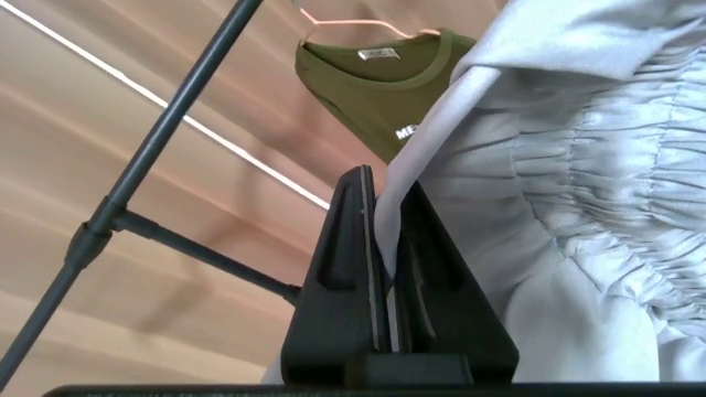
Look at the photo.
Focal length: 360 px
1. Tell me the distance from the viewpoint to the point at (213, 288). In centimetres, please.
about 78.1 cm
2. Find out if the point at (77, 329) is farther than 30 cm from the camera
yes
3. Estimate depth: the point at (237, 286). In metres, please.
about 0.809 m
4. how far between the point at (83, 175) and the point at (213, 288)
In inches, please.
about 13.2 in
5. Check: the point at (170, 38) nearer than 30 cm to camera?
no
